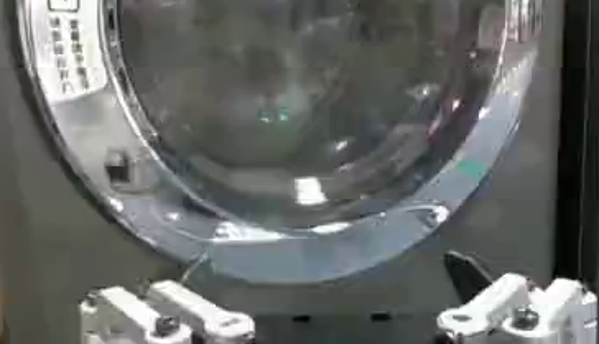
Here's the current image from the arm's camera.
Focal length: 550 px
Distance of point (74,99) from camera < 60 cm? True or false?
True
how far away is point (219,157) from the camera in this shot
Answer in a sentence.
Its depth is about 60.5 cm.
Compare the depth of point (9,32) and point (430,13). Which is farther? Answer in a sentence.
It would be point (430,13).
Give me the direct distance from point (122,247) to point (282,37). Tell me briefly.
27.9 cm or so.
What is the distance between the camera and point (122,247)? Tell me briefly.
Maybe 55.9 cm.
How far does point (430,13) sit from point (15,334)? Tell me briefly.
Best guess: 56.9 cm.
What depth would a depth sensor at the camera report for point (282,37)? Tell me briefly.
Approximately 59.4 cm.
